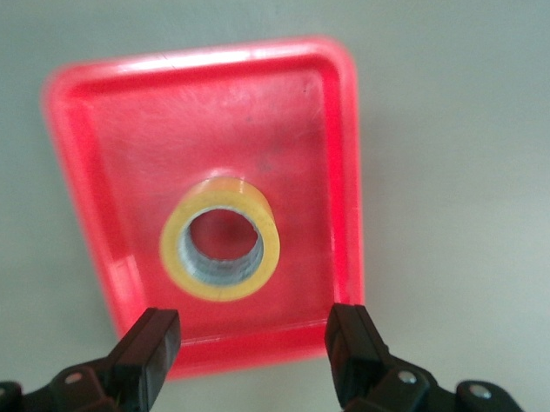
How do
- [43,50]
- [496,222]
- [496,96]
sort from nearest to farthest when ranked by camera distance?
[43,50]
[496,96]
[496,222]

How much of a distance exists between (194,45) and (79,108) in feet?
0.38

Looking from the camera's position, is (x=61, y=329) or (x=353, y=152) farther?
(x=61, y=329)

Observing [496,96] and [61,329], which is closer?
[496,96]

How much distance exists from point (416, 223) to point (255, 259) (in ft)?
0.60

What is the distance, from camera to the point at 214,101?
1.034 ft

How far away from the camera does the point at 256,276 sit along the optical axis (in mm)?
327

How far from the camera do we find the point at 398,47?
0.31 m

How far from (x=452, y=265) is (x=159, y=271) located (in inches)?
13.27

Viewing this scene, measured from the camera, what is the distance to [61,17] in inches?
11.23

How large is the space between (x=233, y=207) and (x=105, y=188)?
0.433 feet

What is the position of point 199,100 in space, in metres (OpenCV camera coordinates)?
(-0.070, -0.099, 0.314)

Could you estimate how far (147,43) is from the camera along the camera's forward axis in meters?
0.30

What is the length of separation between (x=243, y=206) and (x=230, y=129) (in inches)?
3.12

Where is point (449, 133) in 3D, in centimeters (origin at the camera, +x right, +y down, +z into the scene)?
(18.0, -7.5, 34.4)

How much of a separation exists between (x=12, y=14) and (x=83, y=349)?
13.71 inches

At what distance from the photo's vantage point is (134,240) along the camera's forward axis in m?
0.35

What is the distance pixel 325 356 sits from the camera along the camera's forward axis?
0.42 metres

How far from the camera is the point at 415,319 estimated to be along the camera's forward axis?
1.369 feet

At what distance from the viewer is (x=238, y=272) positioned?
34.5cm

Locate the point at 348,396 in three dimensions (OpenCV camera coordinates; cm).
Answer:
(3.0, 7.8, 13.6)

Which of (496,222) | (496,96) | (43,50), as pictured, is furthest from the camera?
(496,222)

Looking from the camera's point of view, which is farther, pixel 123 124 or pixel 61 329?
pixel 61 329
